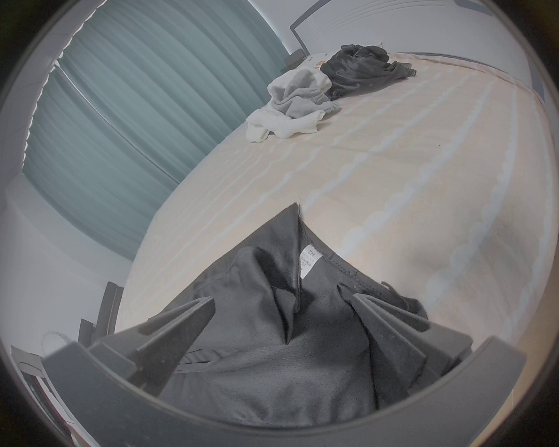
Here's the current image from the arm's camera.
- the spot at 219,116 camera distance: 47.6 in
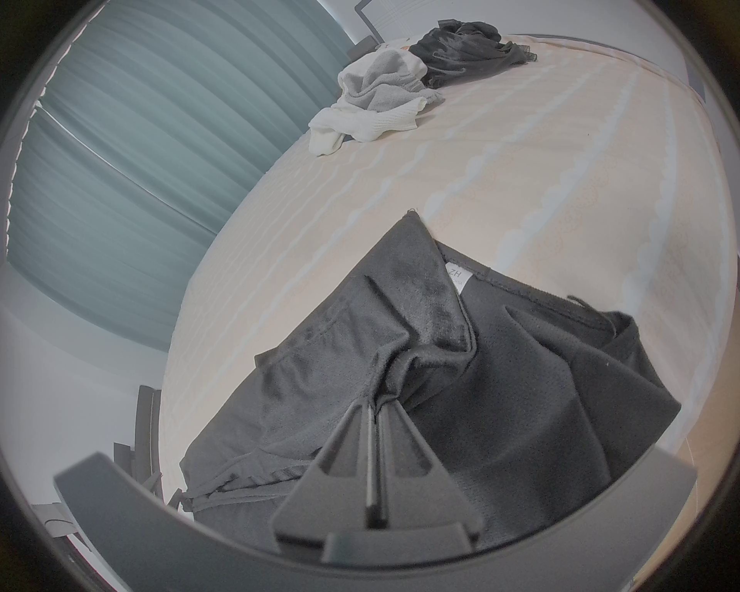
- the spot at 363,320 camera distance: 5.6 in
